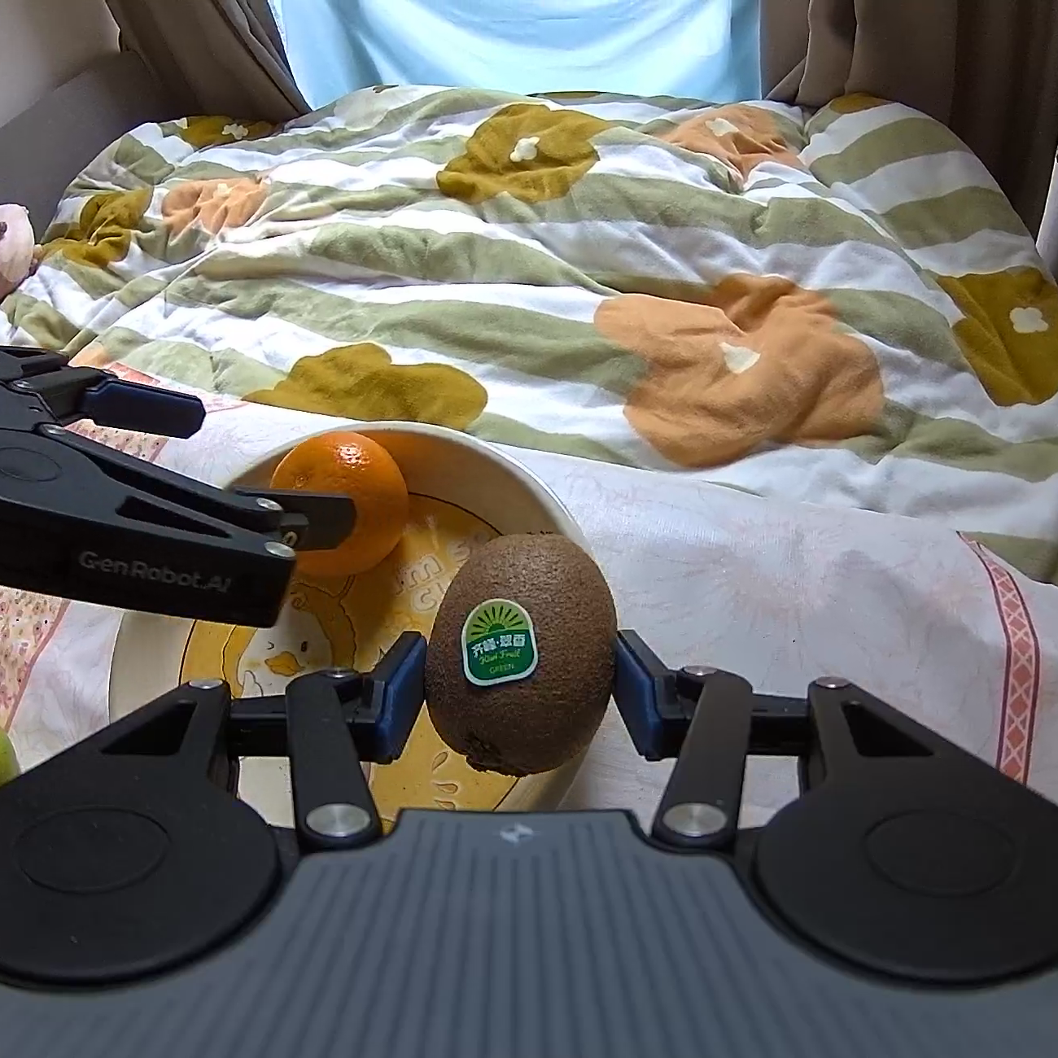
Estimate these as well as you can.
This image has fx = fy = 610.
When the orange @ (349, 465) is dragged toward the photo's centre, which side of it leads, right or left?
right
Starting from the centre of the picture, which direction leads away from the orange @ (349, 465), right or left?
right
